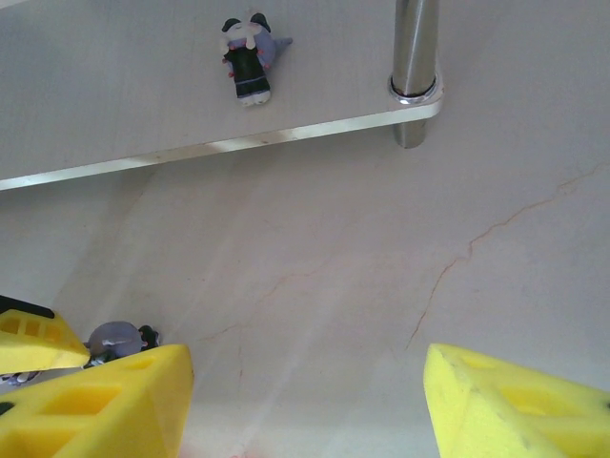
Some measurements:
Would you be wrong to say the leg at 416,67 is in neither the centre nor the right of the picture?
yes
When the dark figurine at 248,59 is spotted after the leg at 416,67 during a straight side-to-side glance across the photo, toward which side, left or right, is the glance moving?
left
